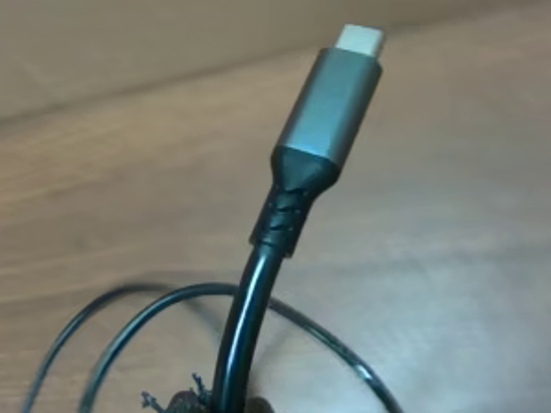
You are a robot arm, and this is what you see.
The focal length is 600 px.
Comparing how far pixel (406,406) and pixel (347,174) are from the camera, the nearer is pixel (406,406).
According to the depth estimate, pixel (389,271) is 37.4 cm from the camera.
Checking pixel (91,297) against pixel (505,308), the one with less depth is pixel (505,308).
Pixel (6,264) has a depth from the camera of 44.8 cm.
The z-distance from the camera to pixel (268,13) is 40.5 cm.
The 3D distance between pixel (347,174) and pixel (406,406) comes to 15.1 cm.
